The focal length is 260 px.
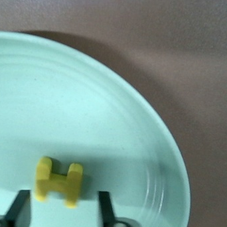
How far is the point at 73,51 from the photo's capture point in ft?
0.375

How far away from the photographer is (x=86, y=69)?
0.130m

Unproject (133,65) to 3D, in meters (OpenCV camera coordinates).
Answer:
(0.011, -0.026, 0.143)

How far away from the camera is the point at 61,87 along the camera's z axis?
144mm

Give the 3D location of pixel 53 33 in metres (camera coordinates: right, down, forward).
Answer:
(-0.033, -0.044, 0.138)

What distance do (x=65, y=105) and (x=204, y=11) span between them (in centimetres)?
8.6

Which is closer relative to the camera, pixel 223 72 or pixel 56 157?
pixel 223 72

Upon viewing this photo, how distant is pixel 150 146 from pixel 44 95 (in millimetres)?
68

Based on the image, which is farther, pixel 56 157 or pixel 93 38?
pixel 56 157

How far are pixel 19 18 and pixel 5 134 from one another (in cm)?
7.3

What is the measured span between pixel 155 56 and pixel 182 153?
63 mm

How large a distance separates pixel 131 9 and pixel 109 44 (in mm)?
21

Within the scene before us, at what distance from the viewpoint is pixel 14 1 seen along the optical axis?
0.132 metres

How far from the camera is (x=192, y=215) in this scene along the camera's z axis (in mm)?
182

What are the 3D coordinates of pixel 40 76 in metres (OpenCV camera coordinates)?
(-0.041, -0.021, 0.141)

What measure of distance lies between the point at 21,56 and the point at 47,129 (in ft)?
0.158

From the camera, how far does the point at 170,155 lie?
0.138 meters

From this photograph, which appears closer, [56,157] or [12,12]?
[12,12]

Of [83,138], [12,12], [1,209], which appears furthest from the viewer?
[1,209]

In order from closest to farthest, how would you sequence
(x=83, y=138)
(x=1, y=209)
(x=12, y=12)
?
(x=12, y=12) → (x=83, y=138) → (x=1, y=209)

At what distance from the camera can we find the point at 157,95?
149 mm

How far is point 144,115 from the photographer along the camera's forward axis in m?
0.134

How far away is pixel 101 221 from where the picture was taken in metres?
0.131
